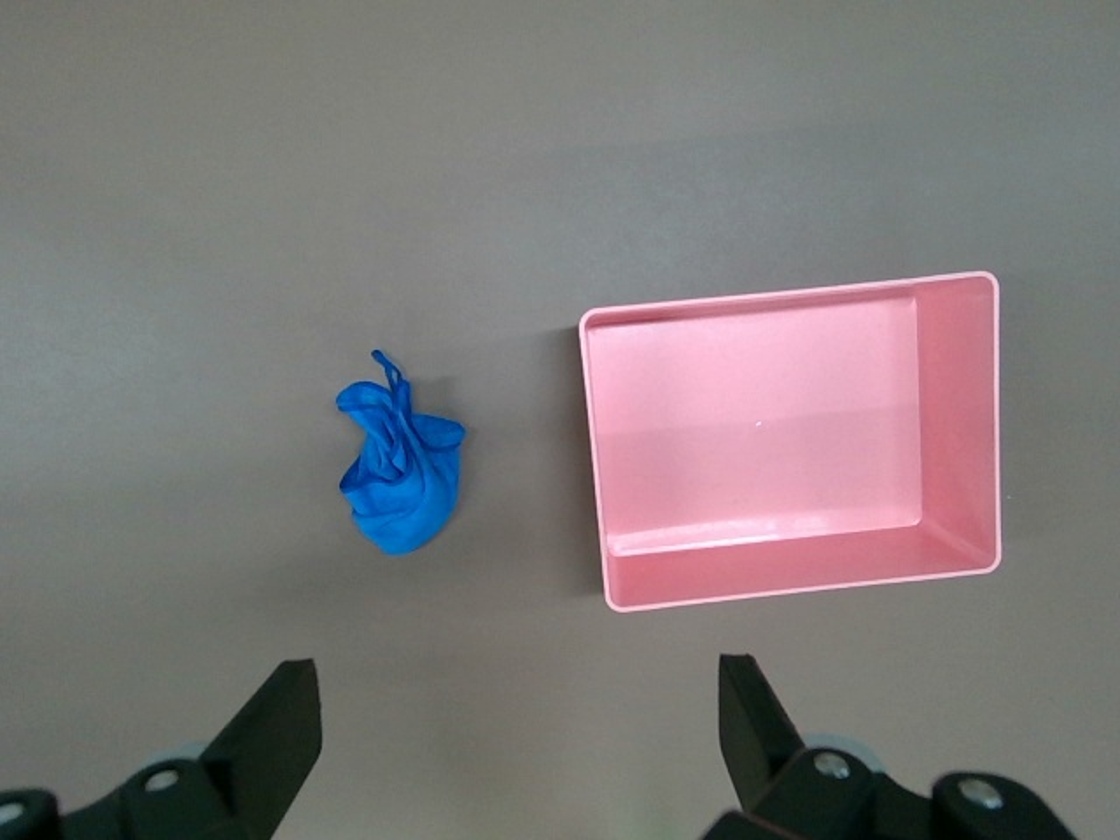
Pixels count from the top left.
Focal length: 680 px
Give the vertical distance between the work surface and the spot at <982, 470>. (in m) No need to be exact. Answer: 0.07 metres
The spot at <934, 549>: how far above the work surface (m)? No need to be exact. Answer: 0.04 metres
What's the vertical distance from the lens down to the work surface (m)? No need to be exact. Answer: 0.61 metres
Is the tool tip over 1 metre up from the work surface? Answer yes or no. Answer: no
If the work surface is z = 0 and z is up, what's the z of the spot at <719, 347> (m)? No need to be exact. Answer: 0.00 metres
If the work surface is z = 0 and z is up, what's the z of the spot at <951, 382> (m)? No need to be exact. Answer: 0.03 metres
